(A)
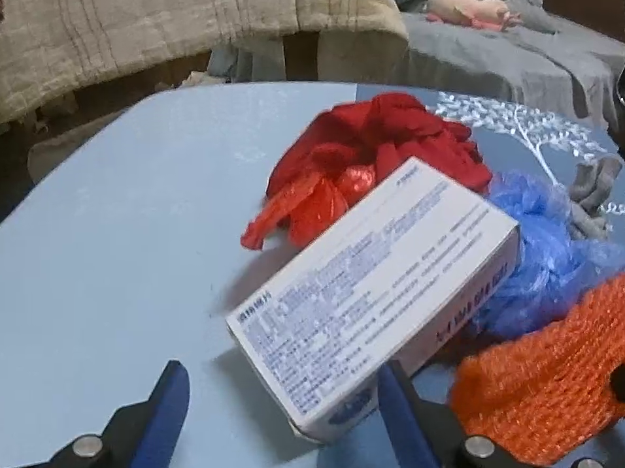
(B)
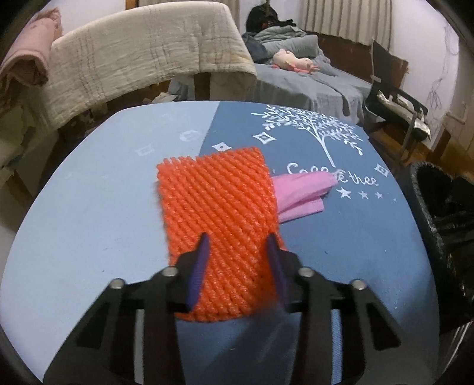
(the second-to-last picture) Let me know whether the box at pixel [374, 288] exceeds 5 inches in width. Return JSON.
{"answer": false}
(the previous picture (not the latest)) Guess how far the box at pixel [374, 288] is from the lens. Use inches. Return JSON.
{"answer_in": 5.3}
